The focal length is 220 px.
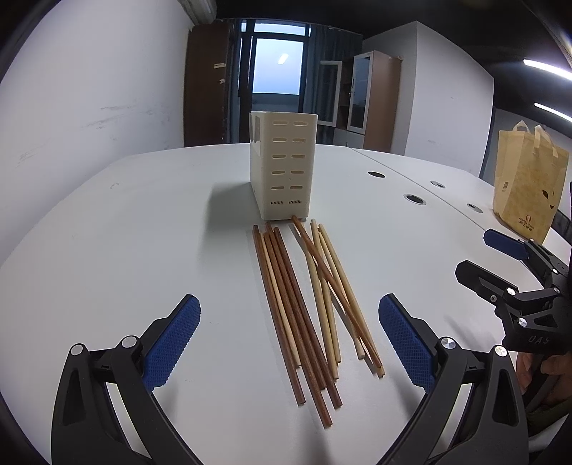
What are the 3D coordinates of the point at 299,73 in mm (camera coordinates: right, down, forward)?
(154, -2508, 2714)

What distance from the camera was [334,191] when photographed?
0.472 metres

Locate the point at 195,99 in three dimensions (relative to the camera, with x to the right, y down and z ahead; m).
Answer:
(-0.995, -1.439, 1.836)

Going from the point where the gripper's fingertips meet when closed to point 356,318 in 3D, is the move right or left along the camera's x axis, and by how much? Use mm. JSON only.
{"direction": "right", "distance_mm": 63}

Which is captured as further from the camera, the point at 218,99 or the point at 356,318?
the point at 218,99

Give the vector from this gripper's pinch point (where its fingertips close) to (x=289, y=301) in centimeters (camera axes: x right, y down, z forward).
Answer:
(0.0, 2.9, 7.7)

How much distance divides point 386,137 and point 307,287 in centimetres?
260.5

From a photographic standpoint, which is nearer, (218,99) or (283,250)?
(283,250)

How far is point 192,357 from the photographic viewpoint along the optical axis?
0.147 metres

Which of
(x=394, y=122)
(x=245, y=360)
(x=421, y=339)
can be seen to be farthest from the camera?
(x=394, y=122)

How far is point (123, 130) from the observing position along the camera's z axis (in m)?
0.836

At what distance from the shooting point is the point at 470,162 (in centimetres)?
223.6

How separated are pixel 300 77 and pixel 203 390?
144.94 inches

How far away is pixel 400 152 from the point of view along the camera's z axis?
2.172m

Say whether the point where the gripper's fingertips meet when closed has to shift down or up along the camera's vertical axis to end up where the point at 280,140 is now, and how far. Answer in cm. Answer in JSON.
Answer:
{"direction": "up", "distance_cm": 16.6}

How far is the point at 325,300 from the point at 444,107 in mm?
2908

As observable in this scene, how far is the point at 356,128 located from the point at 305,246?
2.555m

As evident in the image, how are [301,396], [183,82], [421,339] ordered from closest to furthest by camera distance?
[421,339], [301,396], [183,82]

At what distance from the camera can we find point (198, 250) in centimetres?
26.9

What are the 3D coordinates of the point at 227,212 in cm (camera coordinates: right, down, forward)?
(-10.6, -4.1, 36.2)

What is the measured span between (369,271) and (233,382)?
7.70 inches

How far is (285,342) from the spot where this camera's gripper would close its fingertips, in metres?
0.066

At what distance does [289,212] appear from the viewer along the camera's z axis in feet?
1.119

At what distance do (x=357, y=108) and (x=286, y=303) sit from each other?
2.719 m

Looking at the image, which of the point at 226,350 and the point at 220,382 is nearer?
the point at 220,382

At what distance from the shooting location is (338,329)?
0.606 ft

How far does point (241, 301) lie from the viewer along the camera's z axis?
0.677ft
